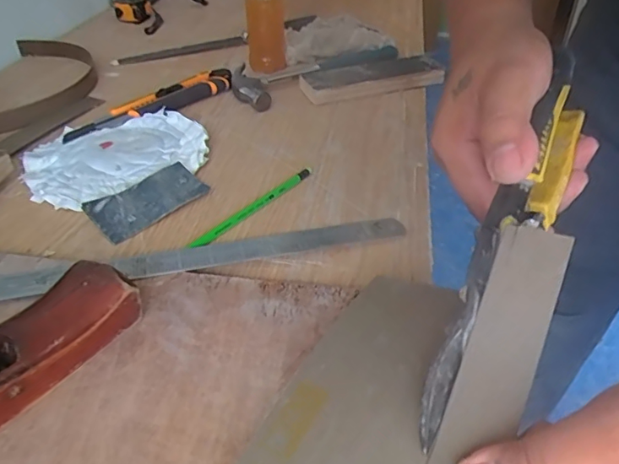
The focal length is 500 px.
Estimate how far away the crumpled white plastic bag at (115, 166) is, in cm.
50.9
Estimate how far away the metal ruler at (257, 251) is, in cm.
38.9
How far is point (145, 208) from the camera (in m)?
0.438
